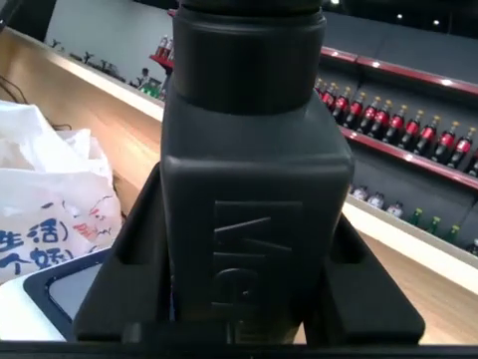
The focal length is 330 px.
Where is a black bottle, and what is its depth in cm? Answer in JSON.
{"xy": [411, 130], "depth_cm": 164.6}
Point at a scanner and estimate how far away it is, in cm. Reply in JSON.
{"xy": [239, 260], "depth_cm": 7.3}
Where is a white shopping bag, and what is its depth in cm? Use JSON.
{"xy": [4, 207], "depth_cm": 27.2}
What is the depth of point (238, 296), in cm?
8.1
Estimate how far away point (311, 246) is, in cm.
7.0
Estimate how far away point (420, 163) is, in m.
1.591
